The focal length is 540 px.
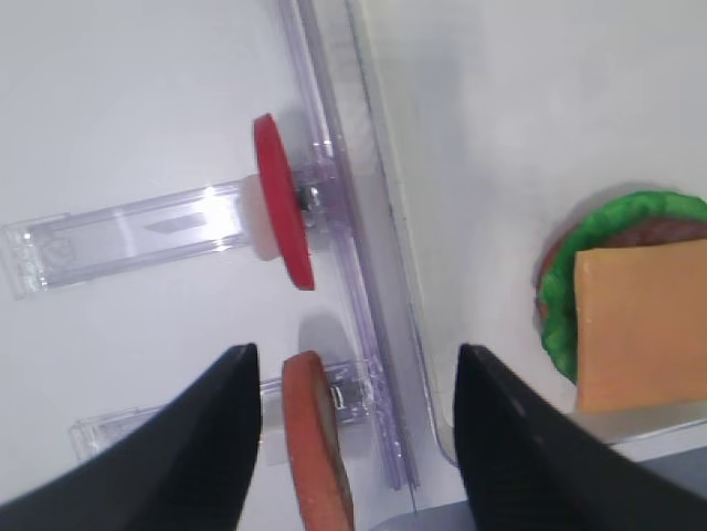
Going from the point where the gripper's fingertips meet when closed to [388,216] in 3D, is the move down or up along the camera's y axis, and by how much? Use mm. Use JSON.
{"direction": "up", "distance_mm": 42}

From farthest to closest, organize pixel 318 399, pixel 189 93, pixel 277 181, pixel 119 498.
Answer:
pixel 189 93 > pixel 318 399 > pixel 277 181 > pixel 119 498

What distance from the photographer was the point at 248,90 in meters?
0.279

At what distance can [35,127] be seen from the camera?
0.901ft

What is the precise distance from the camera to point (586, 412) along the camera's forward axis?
0.279 metres

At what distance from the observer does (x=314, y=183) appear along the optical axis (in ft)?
0.951

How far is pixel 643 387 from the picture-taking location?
27.1 centimetres

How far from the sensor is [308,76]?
0.916 feet

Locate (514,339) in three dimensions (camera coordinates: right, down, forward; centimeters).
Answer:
(9.3, 5.7, 31.6)

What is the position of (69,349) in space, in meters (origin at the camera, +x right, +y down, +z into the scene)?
(-0.156, 0.058, 0.297)

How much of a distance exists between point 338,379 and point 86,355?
0.458 feet

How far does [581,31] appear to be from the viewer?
0.284 meters

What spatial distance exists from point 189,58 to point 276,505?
10.13 inches

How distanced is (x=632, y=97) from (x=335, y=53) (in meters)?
0.160

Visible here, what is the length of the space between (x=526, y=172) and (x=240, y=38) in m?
0.166

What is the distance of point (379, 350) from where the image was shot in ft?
1.023

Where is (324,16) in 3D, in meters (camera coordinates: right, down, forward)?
(-0.015, -0.113, 0.273)

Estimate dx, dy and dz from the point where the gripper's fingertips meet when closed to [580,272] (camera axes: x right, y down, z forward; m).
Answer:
(0.107, -0.013, 0.139)

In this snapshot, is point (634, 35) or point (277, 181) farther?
point (634, 35)

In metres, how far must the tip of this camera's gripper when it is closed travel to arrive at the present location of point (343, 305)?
0.186

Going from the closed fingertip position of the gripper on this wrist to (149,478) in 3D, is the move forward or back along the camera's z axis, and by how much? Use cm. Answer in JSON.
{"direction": "back", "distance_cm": 5.2}

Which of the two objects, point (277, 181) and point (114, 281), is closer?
point (277, 181)

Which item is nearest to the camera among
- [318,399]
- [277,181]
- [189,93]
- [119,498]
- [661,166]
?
[119,498]

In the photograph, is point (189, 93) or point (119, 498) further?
point (189, 93)

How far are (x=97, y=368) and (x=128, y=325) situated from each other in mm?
30

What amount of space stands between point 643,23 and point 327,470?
26.9 cm

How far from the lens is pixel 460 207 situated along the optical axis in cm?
29.8
